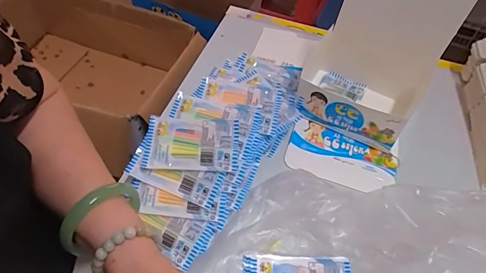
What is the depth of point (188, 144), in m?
0.408
